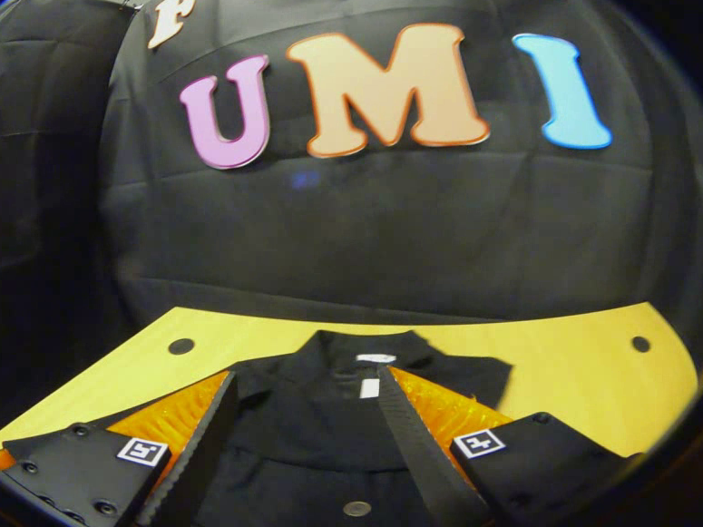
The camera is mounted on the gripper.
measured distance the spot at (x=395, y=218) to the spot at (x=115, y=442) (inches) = 22
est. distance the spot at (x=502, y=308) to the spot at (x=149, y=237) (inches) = 37
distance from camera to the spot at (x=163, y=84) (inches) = 22
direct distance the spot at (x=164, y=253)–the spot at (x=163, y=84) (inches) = 22
